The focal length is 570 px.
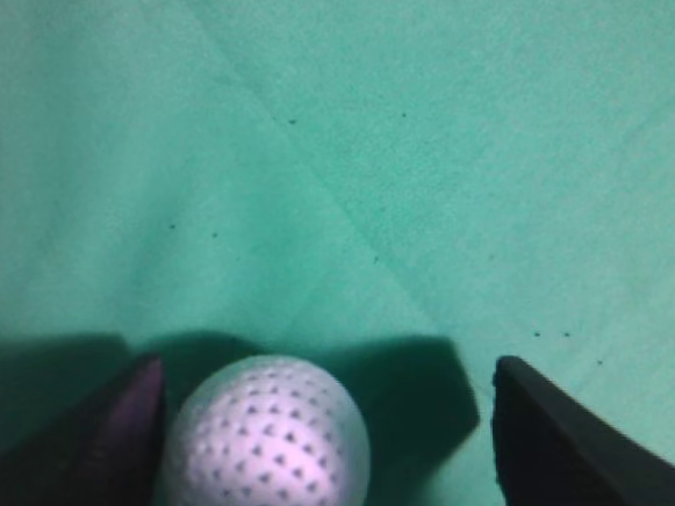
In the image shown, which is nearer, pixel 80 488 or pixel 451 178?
pixel 80 488

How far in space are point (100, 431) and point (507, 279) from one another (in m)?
0.103

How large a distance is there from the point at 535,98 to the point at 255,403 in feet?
0.353

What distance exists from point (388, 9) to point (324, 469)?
0.388ft

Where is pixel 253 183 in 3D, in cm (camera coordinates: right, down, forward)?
(-2.2, -1.8, 15.1)

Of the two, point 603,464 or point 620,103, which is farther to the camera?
point 620,103

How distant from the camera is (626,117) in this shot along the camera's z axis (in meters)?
0.153

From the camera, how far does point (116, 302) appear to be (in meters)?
0.147

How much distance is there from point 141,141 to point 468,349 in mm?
102

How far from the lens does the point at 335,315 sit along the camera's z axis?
148 mm

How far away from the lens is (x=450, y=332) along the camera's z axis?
14.8 centimetres

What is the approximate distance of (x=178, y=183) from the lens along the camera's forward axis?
15.0cm

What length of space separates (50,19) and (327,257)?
100 millimetres

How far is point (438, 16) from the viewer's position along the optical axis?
0.155 m

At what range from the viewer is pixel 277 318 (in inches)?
5.80

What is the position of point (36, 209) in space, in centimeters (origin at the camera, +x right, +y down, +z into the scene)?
(-7.9, -1.1, 14.9)

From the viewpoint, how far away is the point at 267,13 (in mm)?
155

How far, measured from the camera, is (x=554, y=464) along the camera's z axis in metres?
0.091

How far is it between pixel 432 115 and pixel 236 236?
6.2cm

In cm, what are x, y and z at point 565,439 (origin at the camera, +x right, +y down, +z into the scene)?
(3.4, 2.7, 8.7)

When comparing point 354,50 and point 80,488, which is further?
point 354,50
